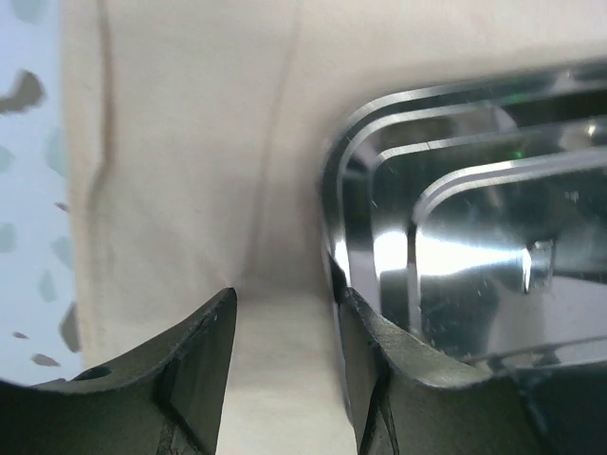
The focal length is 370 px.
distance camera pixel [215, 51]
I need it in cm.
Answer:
It's roughly 12.3 centimetres from the lens.
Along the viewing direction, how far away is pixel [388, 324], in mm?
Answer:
I'd estimate 102 millimetres.
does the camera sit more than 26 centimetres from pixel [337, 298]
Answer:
no
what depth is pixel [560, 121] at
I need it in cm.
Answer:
The camera is 13.8 centimetres from pixel [560, 121].
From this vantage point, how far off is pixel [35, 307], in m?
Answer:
It's about 0.156 metres away.
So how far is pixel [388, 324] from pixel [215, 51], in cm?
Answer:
approx 10.3 centimetres
